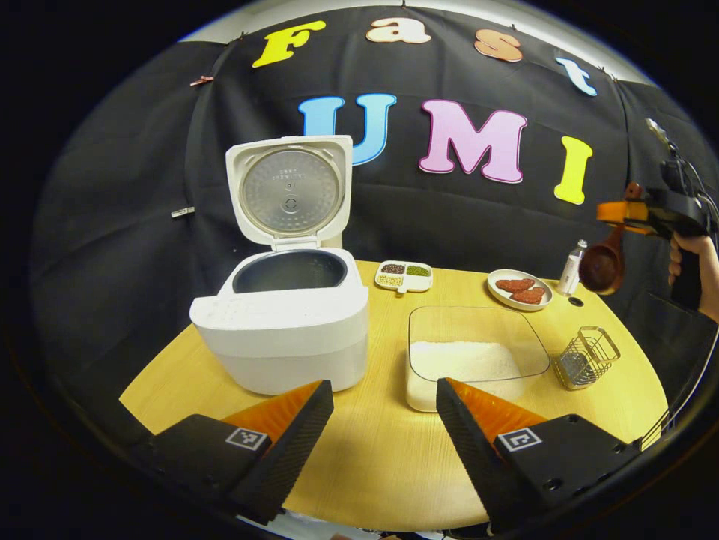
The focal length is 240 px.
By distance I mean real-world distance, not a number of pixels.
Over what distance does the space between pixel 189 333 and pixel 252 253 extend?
54.4 cm

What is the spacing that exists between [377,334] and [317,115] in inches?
31.10

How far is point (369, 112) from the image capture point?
0.618m

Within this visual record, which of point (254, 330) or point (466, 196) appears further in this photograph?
point (466, 196)

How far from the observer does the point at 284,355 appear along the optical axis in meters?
0.245

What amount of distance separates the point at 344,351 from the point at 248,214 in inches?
14.11

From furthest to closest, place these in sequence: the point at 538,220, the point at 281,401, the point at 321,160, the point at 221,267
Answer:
the point at 221,267 → the point at 538,220 → the point at 321,160 → the point at 281,401

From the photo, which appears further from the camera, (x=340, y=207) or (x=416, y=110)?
(x=416, y=110)

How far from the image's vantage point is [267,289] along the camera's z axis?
18.20 inches

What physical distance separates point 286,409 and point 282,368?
0.576 ft

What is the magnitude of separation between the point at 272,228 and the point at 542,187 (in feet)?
2.662

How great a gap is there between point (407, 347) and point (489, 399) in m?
0.336

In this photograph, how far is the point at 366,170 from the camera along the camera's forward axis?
713 millimetres

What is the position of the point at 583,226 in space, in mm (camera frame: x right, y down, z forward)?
(808, -194, 573)

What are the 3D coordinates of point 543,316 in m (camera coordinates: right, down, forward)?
(0.483, 0.137, 0.485)

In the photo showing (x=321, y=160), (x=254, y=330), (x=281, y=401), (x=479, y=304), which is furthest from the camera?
(x=479, y=304)

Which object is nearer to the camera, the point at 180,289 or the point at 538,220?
the point at 538,220

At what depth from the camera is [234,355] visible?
241 millimetres

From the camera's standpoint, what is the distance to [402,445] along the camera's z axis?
231mm

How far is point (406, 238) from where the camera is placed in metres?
0.779

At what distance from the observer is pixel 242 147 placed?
34.4 centimetres

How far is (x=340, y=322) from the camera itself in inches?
9.32

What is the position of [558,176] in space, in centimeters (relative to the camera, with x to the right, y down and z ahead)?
(65.1, -36.7, 53.3)
